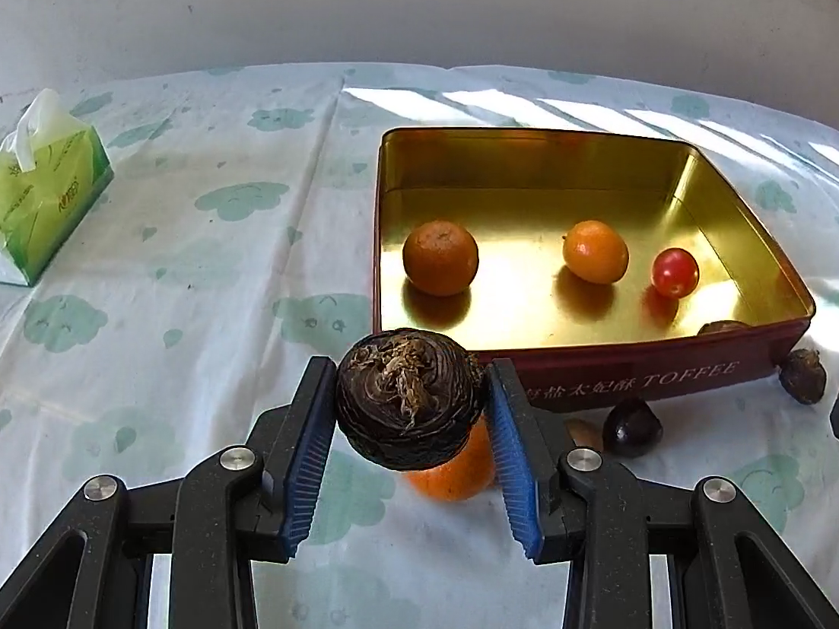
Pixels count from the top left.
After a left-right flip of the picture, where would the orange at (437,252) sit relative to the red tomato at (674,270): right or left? right
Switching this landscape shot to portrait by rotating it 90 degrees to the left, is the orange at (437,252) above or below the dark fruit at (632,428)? below
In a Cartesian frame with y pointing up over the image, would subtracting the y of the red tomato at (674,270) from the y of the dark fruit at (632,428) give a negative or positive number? negative
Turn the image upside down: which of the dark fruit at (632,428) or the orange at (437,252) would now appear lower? the orange
